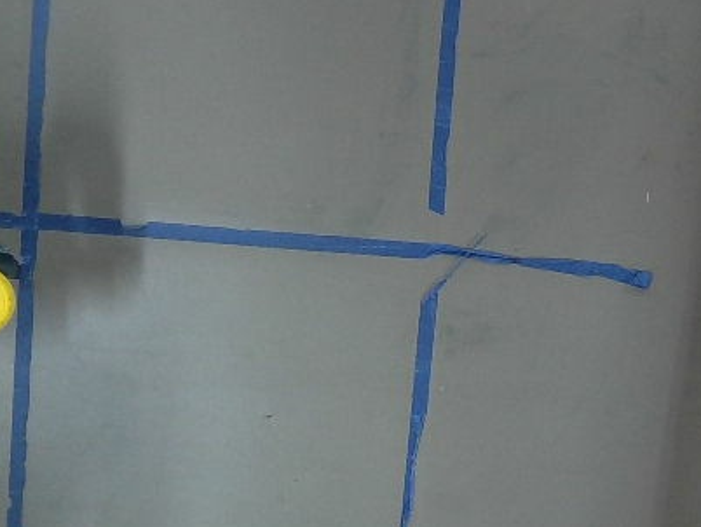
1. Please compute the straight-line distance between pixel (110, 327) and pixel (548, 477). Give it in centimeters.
28.4
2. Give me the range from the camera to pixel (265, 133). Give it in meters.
0.493
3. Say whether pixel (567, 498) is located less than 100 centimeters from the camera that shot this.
yep
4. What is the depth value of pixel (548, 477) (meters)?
0.493
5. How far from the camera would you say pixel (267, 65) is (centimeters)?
49.1
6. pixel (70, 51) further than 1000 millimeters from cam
nope
